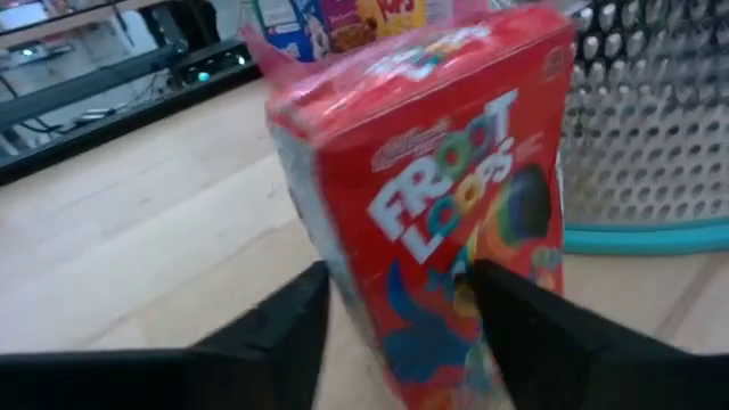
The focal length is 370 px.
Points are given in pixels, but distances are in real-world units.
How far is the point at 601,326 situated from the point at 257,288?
0.621 ft

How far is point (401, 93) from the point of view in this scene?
0.077m

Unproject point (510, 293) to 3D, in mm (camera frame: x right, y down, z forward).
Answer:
(33, 19, 84)

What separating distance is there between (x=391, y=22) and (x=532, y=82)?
1.003 feet

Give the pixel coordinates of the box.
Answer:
[433, 216]

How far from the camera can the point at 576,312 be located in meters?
0.071

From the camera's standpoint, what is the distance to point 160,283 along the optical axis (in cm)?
24.4

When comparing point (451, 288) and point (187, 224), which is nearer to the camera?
point (451, 288)

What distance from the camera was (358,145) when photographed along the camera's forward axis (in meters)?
0.075

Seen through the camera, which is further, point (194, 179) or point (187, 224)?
point (194, 179)

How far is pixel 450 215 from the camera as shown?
0.311 feet

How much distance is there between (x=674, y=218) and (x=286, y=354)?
186 mm

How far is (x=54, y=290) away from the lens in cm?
26.5

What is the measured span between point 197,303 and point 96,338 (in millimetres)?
63

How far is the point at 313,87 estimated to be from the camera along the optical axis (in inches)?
3.44

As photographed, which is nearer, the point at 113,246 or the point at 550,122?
the point at 550,122

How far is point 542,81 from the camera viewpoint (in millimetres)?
92

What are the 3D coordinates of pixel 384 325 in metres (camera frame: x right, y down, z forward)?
(0.005, 0.032, 0.100)
